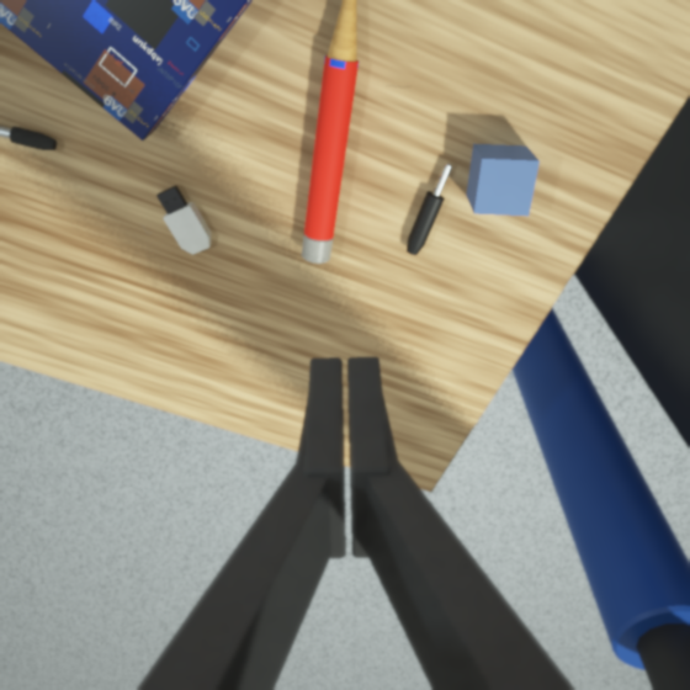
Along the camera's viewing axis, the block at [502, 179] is 310 millimetres out.
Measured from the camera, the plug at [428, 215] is 339 millimetres away.
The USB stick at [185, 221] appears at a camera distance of 347 millimetres.
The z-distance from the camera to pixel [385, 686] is 2240 millimetres.
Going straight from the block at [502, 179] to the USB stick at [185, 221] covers 171 millimetres.
